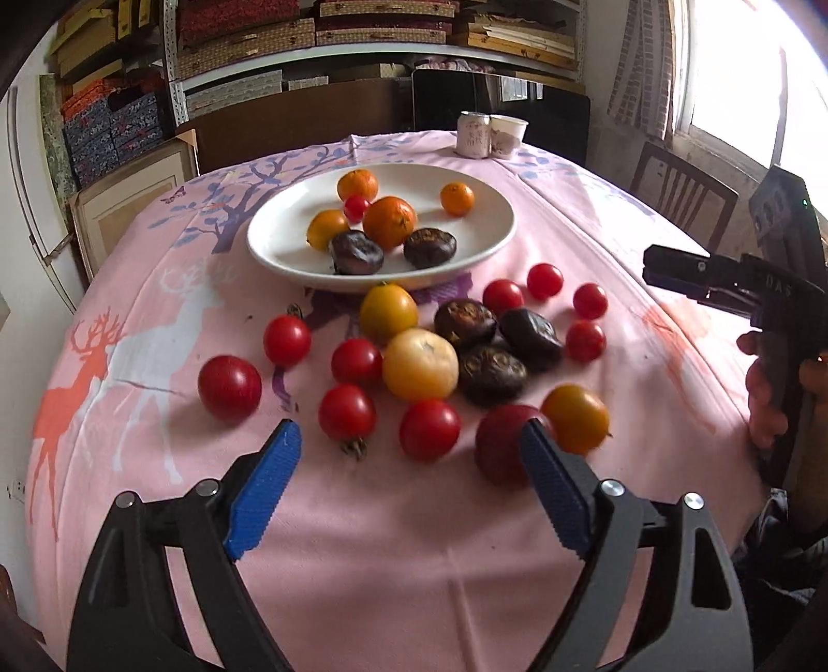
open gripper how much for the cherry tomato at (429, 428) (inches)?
The cherry tomato at (429, 428): about 1.1 in.
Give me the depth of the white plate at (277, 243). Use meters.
Looks like 0.276 m.
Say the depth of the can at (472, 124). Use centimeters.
It's about 47.9 cm away.
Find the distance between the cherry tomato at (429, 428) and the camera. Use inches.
I'd estimate 5.6 in.
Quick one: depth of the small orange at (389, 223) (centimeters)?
I'd say 25.0 cm.
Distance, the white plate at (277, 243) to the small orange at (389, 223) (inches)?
About 4.4 in, straight-line.
